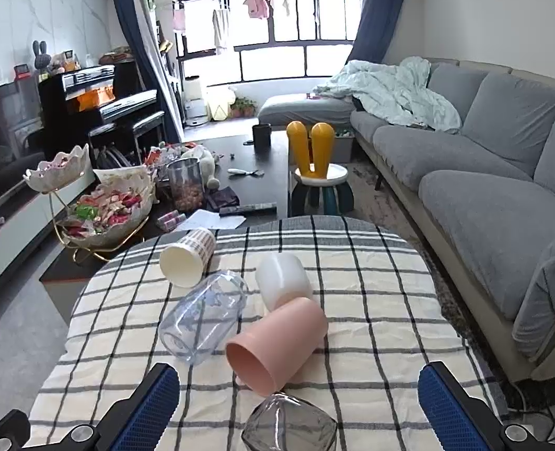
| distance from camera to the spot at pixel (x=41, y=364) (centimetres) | 92.2 |
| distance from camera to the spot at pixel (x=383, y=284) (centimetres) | 45.0 |
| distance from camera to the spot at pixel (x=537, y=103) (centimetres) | 109.7 |
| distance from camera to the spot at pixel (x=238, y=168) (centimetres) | 123.9 |
